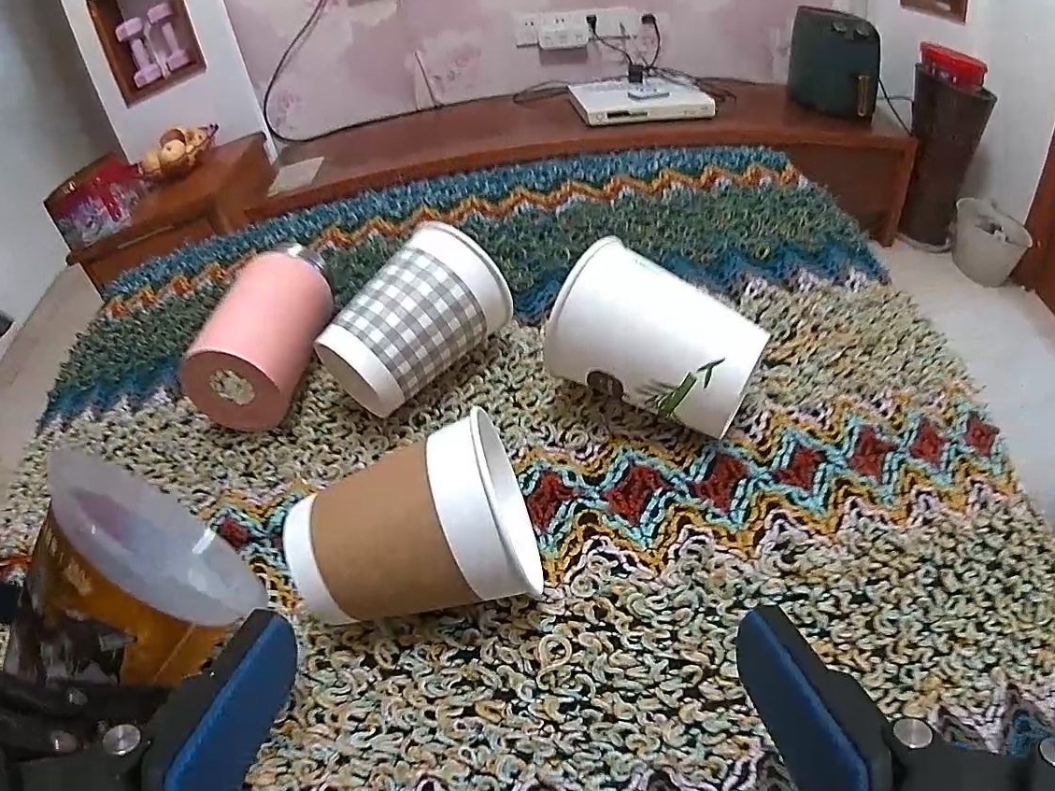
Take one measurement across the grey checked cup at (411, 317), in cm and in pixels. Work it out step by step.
Actual size ≈ 6.0 cm
Edge pixels: (373, 274), (453, 363)
Apparent size = √((453 - 373)² + (363 - 274)²) = 120 px
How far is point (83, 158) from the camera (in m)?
1.956
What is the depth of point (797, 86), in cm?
119.0
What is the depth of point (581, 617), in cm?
22.1
